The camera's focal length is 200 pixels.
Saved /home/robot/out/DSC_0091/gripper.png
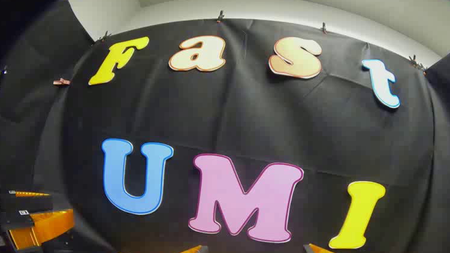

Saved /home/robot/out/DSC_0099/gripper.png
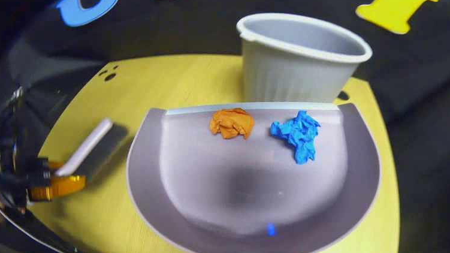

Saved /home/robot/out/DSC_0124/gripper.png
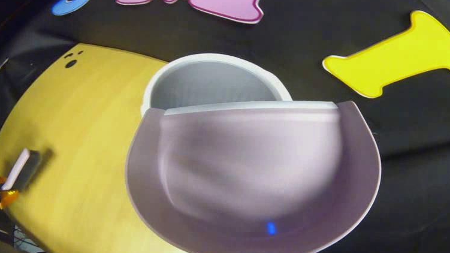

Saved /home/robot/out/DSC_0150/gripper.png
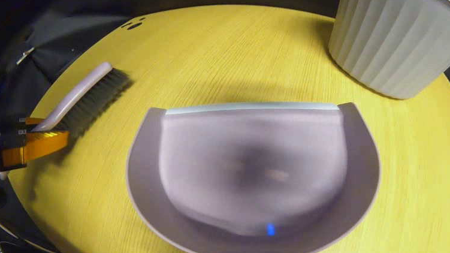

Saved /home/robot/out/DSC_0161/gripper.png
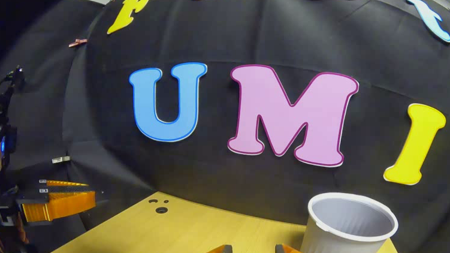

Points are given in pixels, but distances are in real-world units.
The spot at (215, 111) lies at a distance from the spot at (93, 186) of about 57.5 centimetres.
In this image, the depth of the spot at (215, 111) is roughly 56.8 centimetres.
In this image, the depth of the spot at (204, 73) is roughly 54.4 centimetres.
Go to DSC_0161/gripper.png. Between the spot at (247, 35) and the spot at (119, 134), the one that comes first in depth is the spot at (247, 35).
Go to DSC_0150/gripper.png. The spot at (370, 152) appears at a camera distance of 12.5 centimetres.
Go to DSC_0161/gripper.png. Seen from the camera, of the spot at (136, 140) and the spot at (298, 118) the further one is the spot at (136, 140).
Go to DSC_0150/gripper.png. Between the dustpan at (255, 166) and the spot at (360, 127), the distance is 11.0 centimetres.
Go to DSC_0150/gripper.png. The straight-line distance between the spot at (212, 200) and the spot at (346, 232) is 11.9 centimetres.
